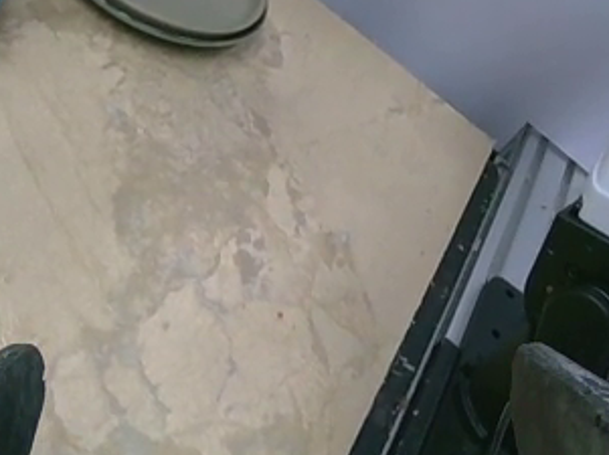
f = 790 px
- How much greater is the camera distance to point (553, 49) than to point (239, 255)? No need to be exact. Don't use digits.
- nineteen centimetres
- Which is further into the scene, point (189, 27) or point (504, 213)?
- point (504, 213)
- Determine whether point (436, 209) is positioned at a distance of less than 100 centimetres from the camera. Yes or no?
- yes
